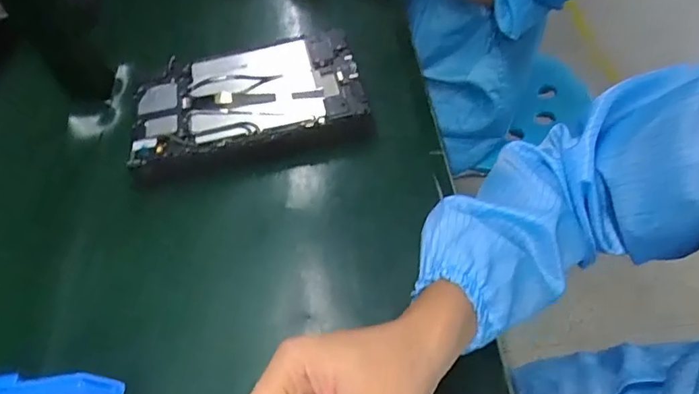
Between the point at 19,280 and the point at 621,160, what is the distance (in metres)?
0.485

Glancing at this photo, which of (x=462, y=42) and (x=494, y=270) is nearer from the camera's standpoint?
(x=494, y=270)

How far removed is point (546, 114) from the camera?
922 millimetres

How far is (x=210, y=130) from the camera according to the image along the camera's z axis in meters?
0.529

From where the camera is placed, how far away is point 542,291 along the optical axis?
385 millimetres

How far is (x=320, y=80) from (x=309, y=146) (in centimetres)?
8.5

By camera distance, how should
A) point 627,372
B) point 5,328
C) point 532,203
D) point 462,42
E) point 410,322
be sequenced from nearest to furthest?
point 410,322 < point 532,203 < point 5,328 < point 627,372 < point 462,42

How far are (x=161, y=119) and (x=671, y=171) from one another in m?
0.447

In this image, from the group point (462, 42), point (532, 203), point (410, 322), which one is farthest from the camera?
point (462, 42)

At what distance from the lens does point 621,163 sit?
0.362 meters

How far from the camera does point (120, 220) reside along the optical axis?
1.567 ft

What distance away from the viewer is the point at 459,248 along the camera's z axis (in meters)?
0.345

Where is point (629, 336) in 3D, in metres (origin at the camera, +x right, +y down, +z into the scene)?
(0.558, 0.278, 1.053)

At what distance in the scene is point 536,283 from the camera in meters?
0.383

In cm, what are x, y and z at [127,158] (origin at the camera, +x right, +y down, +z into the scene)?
(-21.7, -3.7, 51.7)

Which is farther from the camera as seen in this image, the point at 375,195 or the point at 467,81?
the point at 467,81

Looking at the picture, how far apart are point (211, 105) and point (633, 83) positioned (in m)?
0.384

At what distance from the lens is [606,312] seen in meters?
1.020

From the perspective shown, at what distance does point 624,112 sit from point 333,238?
25.8 cm

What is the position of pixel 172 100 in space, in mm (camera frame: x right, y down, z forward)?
(-186, -101, 558)

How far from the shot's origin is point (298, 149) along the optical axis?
0.514m

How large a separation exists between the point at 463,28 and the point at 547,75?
25.2cm
